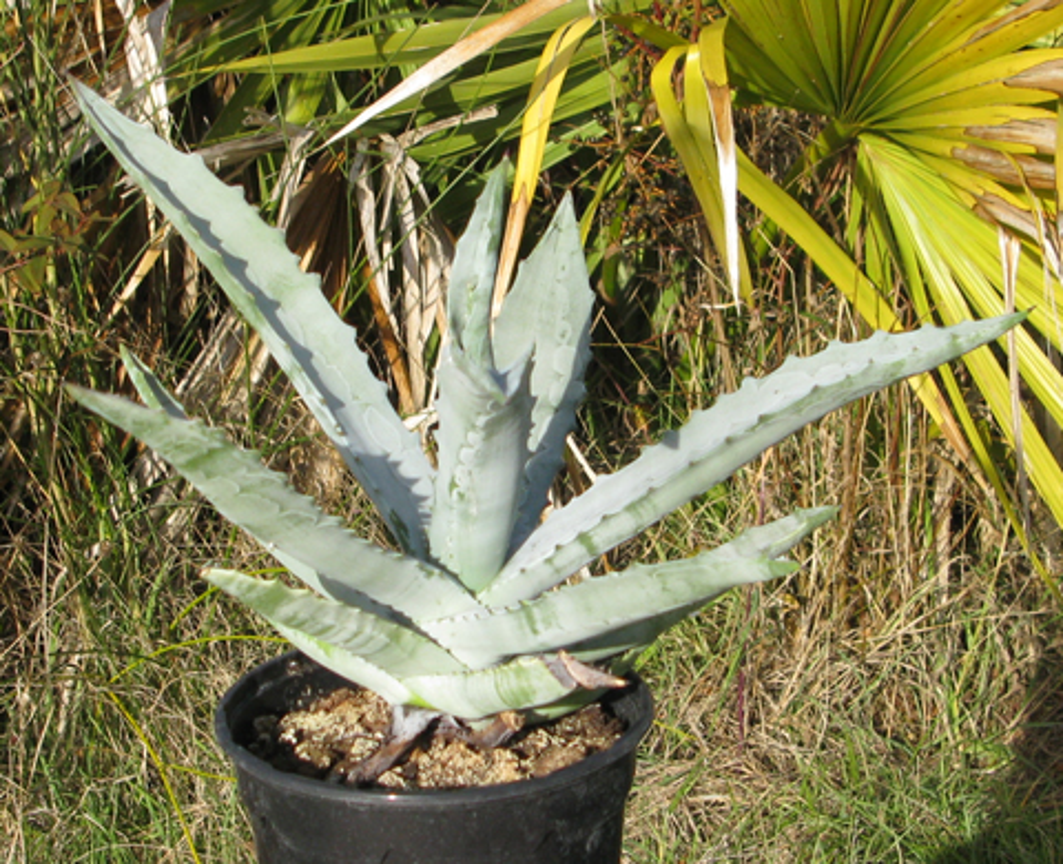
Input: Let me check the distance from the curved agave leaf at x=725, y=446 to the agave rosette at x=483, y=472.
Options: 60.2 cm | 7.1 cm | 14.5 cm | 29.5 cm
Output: 14.5 cm
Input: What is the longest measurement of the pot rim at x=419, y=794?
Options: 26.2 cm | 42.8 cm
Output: 26.2 cm
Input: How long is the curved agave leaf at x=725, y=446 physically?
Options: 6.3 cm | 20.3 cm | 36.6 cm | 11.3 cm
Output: 36.6 cm
